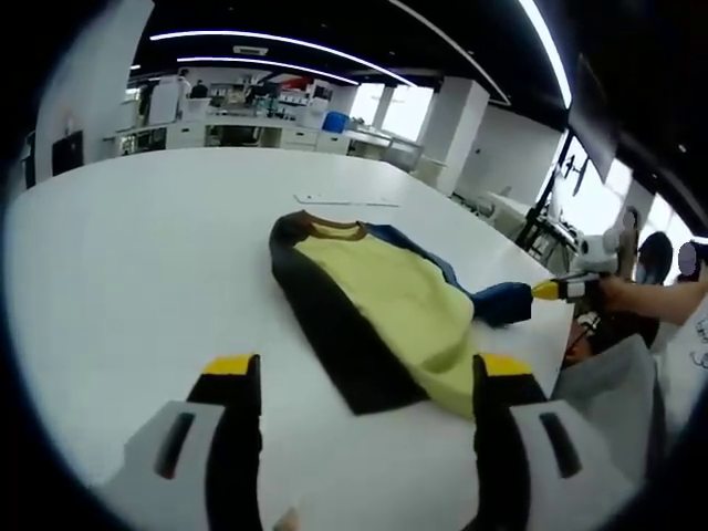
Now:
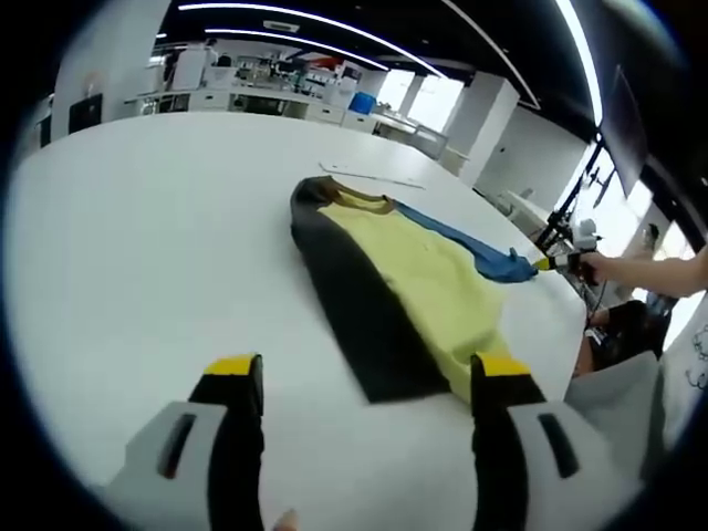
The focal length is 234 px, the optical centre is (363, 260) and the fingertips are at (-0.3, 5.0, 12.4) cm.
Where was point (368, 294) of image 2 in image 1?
[346, 321]
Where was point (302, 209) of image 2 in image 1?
[280, 247]
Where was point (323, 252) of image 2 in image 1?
[300, 288]
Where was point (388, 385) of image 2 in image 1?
[371, 399]
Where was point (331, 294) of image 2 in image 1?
[312, 324]
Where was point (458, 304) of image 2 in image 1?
[429, 320]
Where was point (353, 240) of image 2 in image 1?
[327, 272]
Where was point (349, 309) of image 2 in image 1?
[328, 335]
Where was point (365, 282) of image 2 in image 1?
[340, 311]
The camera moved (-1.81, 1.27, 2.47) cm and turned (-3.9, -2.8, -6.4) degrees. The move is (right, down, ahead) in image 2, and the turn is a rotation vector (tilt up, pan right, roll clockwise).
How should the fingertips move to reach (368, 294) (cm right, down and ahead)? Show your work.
In image 1: (346, 321)
Lens distortion: too large to triangulate
Depth by eye ≈ 20.2 cm
Right of the camera = (x − centre x) × depth ÷ focal length = (368 − 363) × 20.2 ÷ 234 = 0.4 cm
Down from the camera = (y − centre y) × depth ÷ focal length = (294 − 260) × 20.2 ÷ 234 = 2.9 cm
Offset = (right, down, depth) − fingertips = (0.4, 2.9, 20.2) − (-0.3, 5.0, 12.4) = (0.7, -2.1, 7.8) cm
Would closing now pinch that exact spot? no
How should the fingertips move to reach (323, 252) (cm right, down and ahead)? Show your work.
In image 1: (300, 288)
Lens distortion: too large to triangulate
Depth by eye ≈ 22.1 cm
Right of the camera = (x − centre x) × depth ÷ focal length = (323 − 363) × 22.1 ÷ 234 = -3.8 cm
Down from the camera = (y − centre y) × depth ÷ focal length = (252 − 260) × 22.1 ÷ 234 = -0.8 cm
Offset = (right, down, depth) − fingertips = (-3.8, -0.8, 22.1) − (-0.3, 5.0, 12.4) = (-3.5, -5.8, 9.7) cm
Would closing now pinch that exact spot? no
